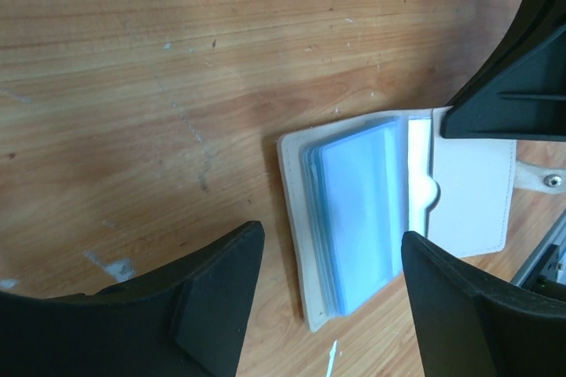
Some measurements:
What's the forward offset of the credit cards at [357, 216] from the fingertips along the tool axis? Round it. 2 centimeters
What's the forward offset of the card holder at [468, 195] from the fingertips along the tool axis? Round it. 5 centimeters
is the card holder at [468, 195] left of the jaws no
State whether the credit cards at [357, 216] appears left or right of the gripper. right
